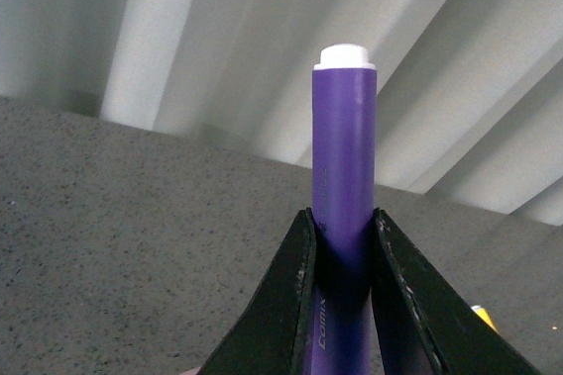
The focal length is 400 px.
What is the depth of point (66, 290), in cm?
23.8
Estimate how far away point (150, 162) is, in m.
0.342
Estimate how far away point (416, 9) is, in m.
0.325
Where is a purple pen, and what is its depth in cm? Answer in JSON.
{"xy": [345, 78], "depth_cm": 8.6}
